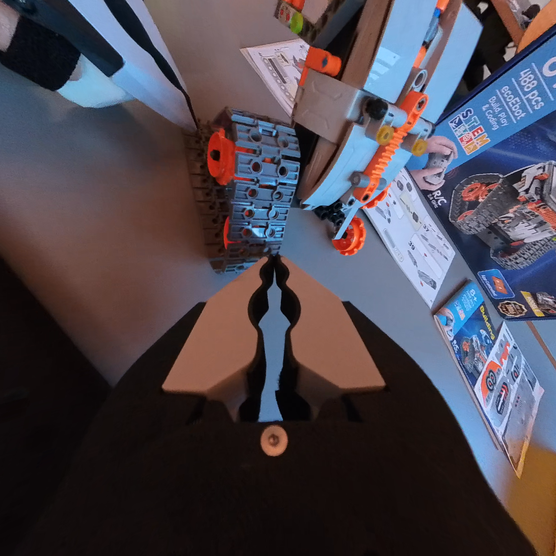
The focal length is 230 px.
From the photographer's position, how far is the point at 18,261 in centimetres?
13.0

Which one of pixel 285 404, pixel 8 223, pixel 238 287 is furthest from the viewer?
pixel 285 404

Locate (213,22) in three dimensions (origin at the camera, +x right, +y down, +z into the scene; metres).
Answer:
(-0.066, -0.263, 0.241)

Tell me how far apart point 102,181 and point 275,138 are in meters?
0.123

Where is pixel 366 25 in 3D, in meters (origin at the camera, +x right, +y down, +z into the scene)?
(0.039, -0.111, 0.103)

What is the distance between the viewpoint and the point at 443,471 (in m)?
0.049

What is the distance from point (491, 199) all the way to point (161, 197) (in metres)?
0.387

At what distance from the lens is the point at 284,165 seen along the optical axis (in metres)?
0.127

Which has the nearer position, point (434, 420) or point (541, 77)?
point (434, 420)

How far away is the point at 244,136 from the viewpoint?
116 millimetres

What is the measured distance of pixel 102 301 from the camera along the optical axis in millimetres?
144

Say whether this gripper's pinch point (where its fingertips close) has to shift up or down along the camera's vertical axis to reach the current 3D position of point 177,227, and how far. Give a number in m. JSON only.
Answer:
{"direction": "up", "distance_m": 0.025}

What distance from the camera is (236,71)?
24.0cm

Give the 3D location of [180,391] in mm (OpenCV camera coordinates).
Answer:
(-27, 31, 64)

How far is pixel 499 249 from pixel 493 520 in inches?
15.73

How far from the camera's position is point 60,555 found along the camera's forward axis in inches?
1.45

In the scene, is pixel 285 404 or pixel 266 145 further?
pixel 285 404

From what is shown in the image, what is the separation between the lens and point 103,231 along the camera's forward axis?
0.500 feet

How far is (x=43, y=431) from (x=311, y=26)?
0.768 feet

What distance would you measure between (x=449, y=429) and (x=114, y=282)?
0.176m

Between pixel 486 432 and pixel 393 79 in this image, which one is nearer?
pixel 393 79

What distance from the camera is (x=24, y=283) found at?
5.09 inches

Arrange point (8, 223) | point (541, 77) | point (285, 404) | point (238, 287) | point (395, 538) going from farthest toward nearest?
point (541, 77)
point (285, 404)
point (8, 223)
point (238, 287)
point (395, 538)

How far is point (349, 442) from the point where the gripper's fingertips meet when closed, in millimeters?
115

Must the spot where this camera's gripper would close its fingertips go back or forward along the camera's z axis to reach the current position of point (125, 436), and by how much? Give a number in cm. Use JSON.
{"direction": "back", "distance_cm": 9.9}

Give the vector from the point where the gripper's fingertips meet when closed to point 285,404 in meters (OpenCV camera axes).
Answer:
(0.007, 0.111, 0.027)

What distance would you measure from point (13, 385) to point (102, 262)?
7.3 centimetres
